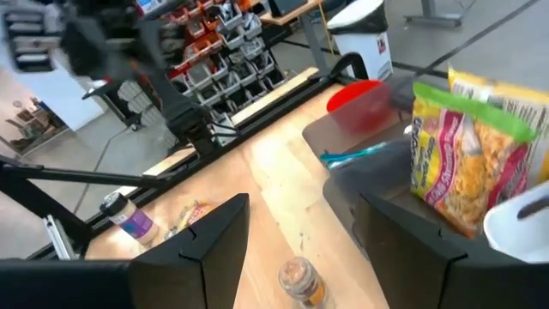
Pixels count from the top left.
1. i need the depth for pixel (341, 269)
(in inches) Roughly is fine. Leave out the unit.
13
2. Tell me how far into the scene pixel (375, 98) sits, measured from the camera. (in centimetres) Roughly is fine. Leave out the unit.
47
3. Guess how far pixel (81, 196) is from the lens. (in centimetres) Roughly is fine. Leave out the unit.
315
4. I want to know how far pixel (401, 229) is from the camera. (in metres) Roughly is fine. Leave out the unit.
0.07
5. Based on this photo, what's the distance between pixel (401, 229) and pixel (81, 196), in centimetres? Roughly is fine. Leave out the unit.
384
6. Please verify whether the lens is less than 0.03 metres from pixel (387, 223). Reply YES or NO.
NO
